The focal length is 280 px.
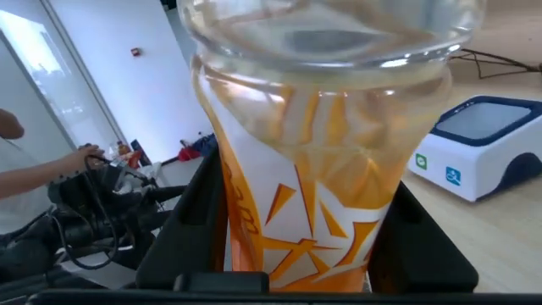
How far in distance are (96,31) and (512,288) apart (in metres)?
3.523

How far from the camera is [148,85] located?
3.040 meters

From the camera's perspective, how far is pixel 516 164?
28.0 centimetres

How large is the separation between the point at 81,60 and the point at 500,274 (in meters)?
3.687

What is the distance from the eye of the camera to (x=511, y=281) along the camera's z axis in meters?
0.209

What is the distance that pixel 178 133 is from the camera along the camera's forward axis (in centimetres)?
334.1

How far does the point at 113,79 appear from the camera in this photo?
2.986 meters

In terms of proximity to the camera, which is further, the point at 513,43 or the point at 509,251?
the point at 513,43

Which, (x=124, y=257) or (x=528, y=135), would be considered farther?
(x=124, y=257)

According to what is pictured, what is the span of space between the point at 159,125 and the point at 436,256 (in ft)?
11.447

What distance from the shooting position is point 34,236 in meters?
0.458

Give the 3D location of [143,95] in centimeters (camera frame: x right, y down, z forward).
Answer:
(-141.4, -65.4, 307.6)

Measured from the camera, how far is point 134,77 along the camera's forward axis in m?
2.979

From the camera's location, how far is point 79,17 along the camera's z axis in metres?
2.796

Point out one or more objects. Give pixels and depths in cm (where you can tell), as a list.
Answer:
- scanner (483, 152): 26.4 cm
- orange bottle (313, 169)

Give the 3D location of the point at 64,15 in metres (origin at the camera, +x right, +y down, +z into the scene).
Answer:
(-2.093, -1.410, 2.790)

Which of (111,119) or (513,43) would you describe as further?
(111,119)

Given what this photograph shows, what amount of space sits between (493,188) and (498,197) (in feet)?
0.034
